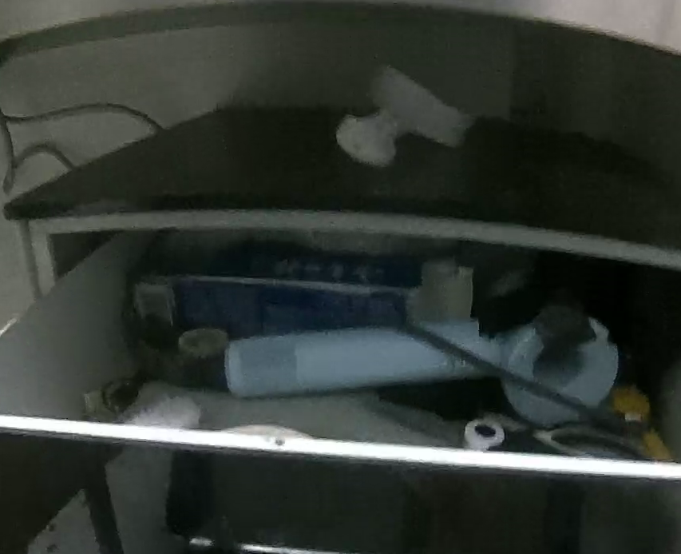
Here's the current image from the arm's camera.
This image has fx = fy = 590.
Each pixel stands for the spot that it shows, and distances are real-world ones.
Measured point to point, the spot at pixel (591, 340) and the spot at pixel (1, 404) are 332 mm apart.
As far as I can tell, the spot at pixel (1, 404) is 274 mm from the camera.
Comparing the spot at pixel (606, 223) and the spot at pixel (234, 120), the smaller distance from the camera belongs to the spot at pixel (606, 223).
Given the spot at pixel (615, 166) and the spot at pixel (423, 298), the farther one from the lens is the spot at pixel (615, 166).
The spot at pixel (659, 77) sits 505 mm from the camera.
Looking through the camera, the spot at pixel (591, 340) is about 327 mm away.
